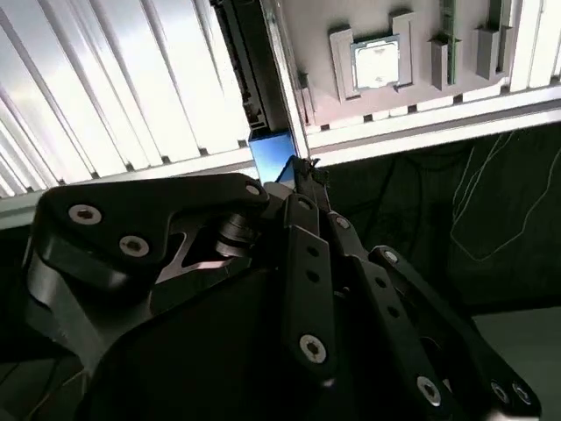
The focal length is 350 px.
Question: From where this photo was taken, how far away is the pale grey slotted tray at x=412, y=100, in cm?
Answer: approx. 30 cm

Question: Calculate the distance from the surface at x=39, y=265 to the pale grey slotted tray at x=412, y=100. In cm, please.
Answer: approx. 30 cm

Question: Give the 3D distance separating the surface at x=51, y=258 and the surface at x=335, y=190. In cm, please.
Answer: approx. 124 cm

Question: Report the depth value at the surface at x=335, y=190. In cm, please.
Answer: approx. 128 cm

